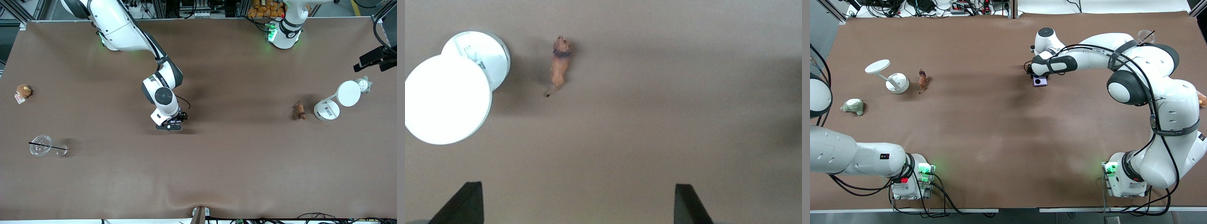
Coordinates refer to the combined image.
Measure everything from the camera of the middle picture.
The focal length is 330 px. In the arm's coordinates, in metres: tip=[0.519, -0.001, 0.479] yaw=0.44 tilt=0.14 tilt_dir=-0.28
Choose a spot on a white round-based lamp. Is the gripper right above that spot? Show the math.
White round-based lamp: pixel (444, 99)
Going straight down, the gripper lands at: (568, 67)
Error right in the picture ≈ -0.160 m
Error up in the picture ≈ -0.004 m
Picture right, in the arm's axes = (cos(yaw), sin(yaw)) = (cos(0.44), sin(0.44)) = (0.905, 0.426)
Picture up, in the arm's axes = (-sin(yaw), cos(yaw)) = (-0.426, 0.905)
Move = error right × picture right + error up × picture up = -0.160 × (0.905, 0.426) + (-0.004) × (-0.426, 0.905) = (-0.143, -0.072) m
New position = tip + move = (0.519, -0.001) + (-0.143, -0.072) = (0.376, -0.073) m
Length of the move = √((-0.143)² + (-0.072)²) = 0.160 m
Lined up (within 0.02 m)? 0.160 ≥ 0.02, so no
